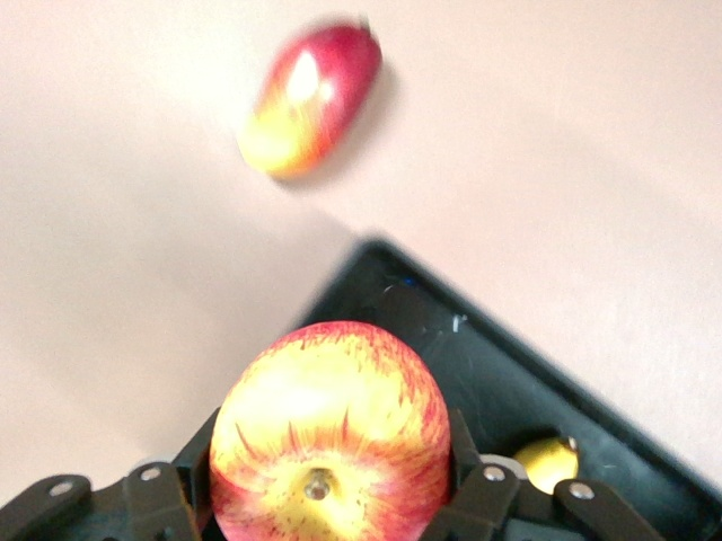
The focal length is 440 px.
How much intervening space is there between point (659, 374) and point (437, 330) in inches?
6.22

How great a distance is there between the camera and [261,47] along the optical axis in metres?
0.34

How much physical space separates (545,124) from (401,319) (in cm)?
17.6

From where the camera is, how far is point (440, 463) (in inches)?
4.57

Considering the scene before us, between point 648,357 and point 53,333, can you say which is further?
point 53,333

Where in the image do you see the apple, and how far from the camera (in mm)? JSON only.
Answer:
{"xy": [326, 395], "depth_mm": 110}

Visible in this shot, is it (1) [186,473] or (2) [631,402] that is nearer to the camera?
(1) [186,473]

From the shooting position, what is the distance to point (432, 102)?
1.059 ft

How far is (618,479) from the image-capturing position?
310 millimetres

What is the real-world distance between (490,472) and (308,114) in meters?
0.24

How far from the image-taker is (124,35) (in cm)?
35.7

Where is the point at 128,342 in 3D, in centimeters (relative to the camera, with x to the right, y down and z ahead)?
(-19.8, 5.6, 36.4)

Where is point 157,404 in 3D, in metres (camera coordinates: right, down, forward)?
(-0.172, 0.107, 0.362)

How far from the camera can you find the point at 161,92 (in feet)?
1.16

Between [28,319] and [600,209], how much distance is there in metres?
0.47

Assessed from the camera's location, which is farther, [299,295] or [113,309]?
[113,309]

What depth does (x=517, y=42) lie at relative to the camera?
314 millimetres

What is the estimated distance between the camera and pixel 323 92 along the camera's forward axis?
0.28 meters
